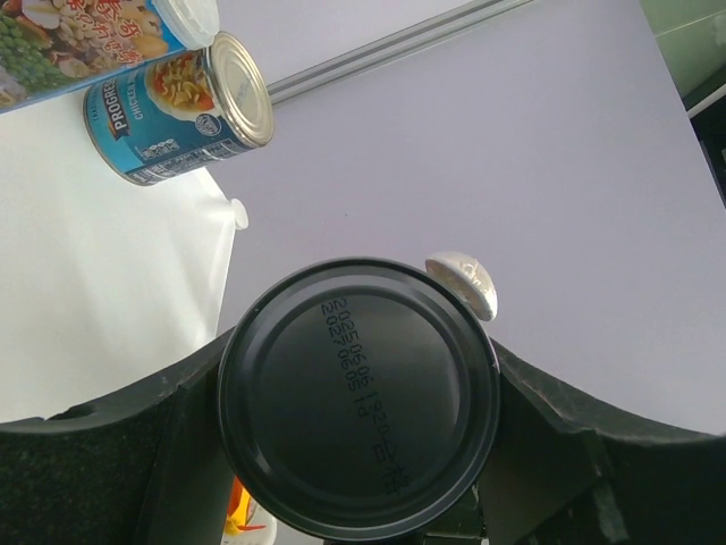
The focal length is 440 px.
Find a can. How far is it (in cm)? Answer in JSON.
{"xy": [190, 110], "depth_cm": 30.4}
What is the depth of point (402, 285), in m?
0.104
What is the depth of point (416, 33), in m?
0.780
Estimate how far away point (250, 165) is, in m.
0.825
